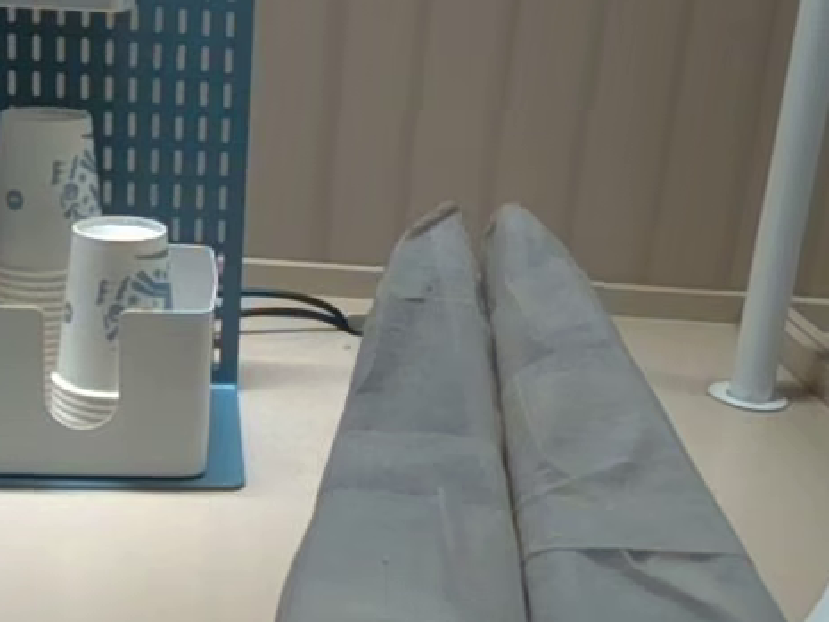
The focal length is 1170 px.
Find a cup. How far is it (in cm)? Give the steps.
Pixel: (47, 164)
Opposite edges: (40, 274), (50, 107)
Apparent size = √((50 - 40)² + (274 - 107)²) = 167 px
Real size ≈ 9.6 cm
Depth = focal length · real size / apparent size = 1170 · 9.6 / 167 = 67.3 cm
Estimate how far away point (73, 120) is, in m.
0.674
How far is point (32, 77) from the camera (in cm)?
71.3
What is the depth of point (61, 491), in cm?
64.9
